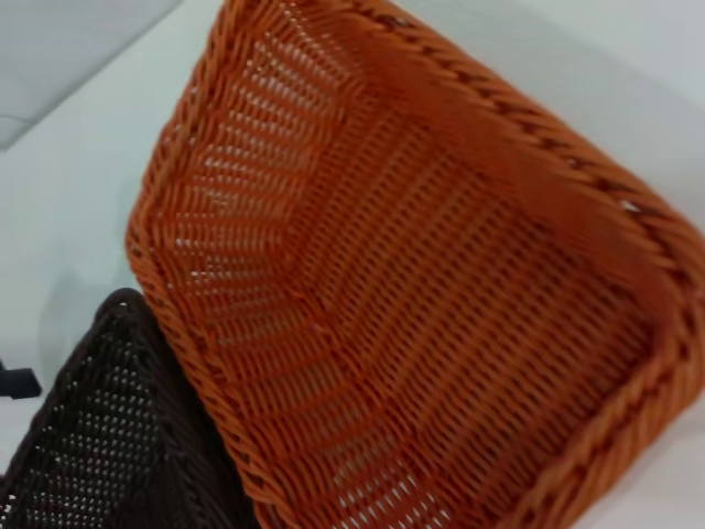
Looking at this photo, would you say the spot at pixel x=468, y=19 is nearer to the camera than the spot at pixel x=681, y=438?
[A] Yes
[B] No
B

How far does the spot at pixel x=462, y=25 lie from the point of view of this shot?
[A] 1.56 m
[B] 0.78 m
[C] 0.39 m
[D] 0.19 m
C

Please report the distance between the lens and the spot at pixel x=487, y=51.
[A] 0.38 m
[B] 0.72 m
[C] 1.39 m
A

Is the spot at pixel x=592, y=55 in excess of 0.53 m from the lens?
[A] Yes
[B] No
B

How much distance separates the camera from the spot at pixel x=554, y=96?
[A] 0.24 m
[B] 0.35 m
B

